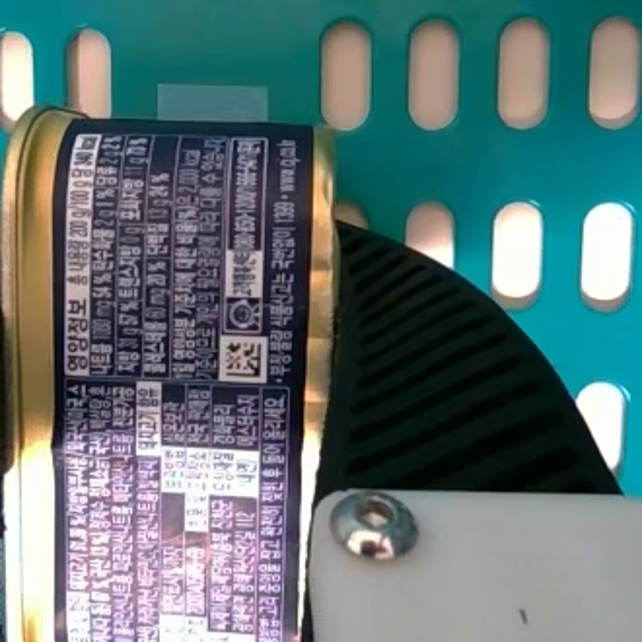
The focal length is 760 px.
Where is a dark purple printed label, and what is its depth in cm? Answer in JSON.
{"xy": [189, 428], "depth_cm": 11.2}
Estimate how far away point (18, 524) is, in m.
0.115
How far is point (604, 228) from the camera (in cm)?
15.9
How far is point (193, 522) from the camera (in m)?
0.114
